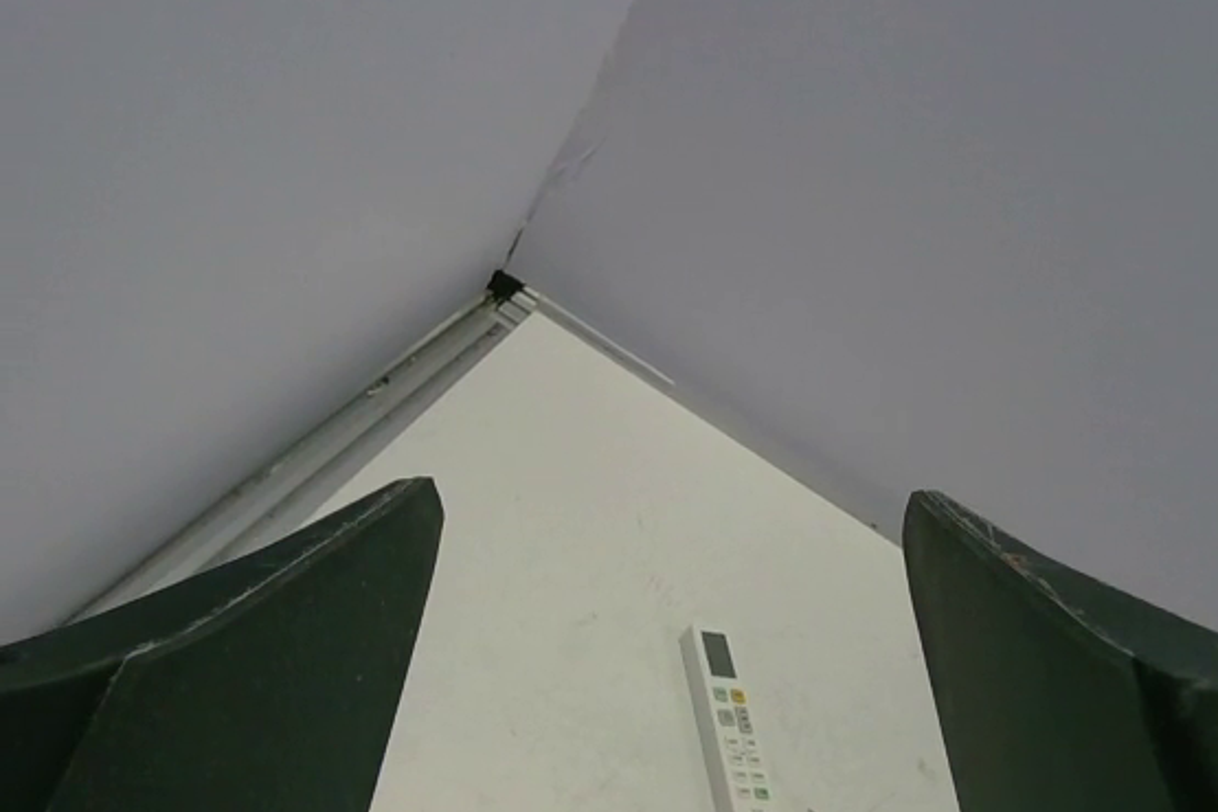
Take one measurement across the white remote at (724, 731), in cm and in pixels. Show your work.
Real size ≈ 3.7 cm
Edge pixels: (702, 737), (753, 725)
Size in the image = √((753 - 702)² + (737 - 725)²) = 52 px
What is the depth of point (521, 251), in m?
0.876
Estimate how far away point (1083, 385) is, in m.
0.776
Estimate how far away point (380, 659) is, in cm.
12.5
